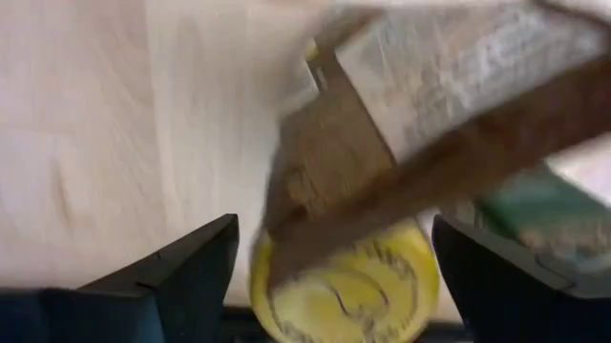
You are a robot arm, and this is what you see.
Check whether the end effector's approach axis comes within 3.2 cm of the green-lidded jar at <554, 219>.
no
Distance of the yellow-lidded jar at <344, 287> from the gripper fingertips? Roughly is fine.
about 4 cm
